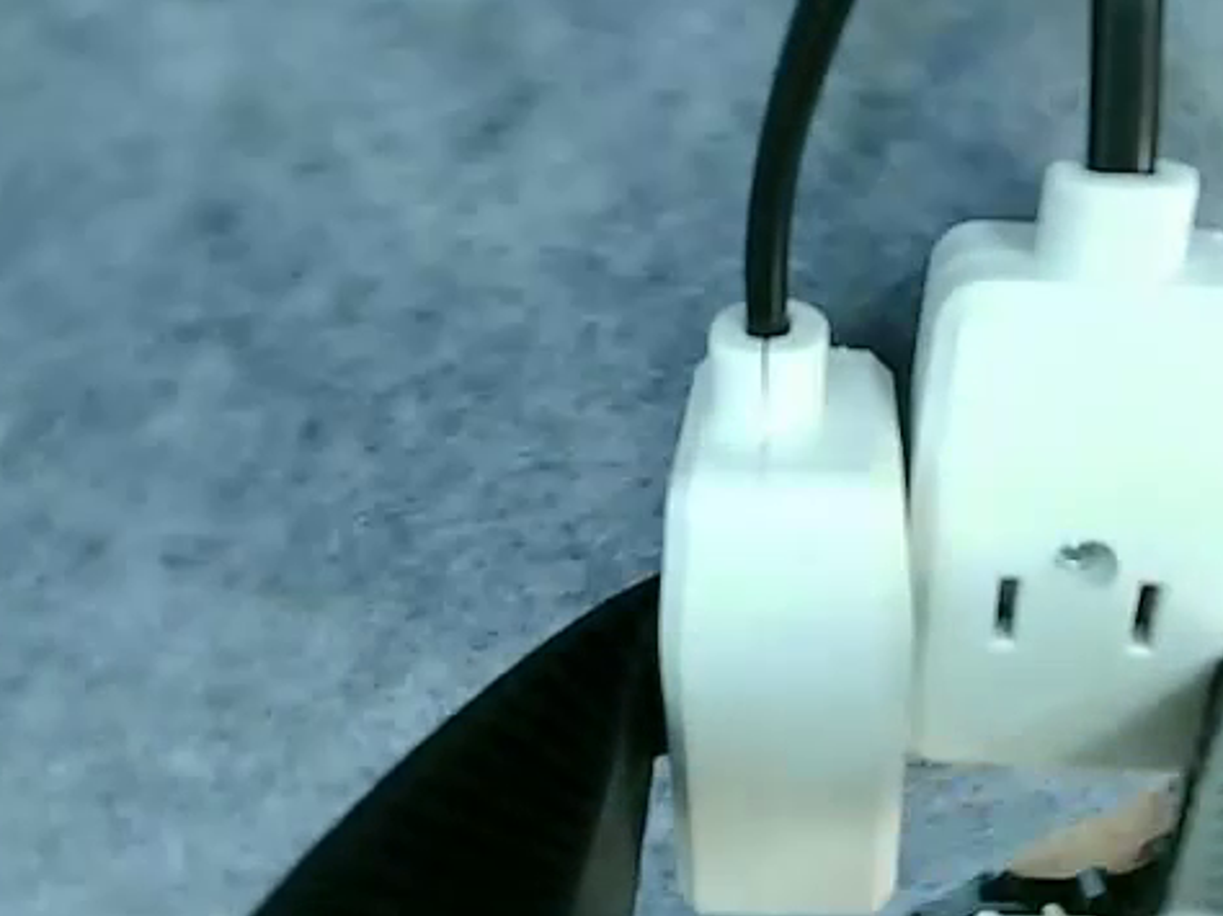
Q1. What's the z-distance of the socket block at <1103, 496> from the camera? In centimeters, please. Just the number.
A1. 9.8

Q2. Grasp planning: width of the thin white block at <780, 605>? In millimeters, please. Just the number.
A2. 21

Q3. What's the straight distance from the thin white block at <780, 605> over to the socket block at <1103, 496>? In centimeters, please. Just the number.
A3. 2.9

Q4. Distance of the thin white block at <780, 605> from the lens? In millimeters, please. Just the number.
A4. 99

